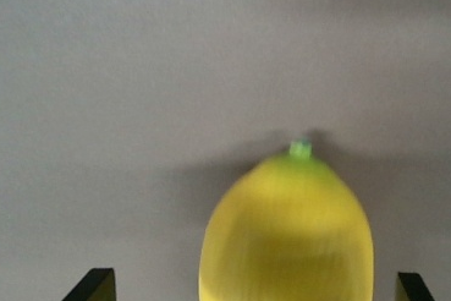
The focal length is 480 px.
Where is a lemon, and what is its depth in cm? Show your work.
Position in the image: (286, 252)
Edge pixels: (199, 265), (372, 265)
Size in pixels = 372 - 199 = 173 px
Actual size ~ 6.0 cm
Distance from the camera = focal length * actual size / size in pixels = 480 * 6.0 / 173 = 16.6 cm
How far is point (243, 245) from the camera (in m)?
0.154
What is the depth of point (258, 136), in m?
0.185
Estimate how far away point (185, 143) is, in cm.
18.9
